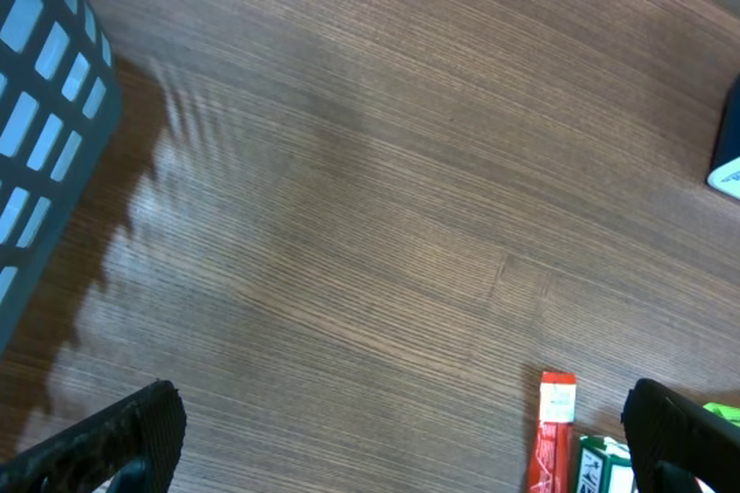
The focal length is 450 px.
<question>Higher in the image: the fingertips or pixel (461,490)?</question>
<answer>The fingertips.</answer>
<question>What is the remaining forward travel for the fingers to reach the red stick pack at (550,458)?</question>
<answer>0.140 meters.</answer>
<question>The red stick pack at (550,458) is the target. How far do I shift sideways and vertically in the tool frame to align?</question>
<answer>Right 0.099 meters, down 0.192 meters.</answer>
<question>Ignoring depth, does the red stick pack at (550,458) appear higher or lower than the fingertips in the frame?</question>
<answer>Lower.</answer>
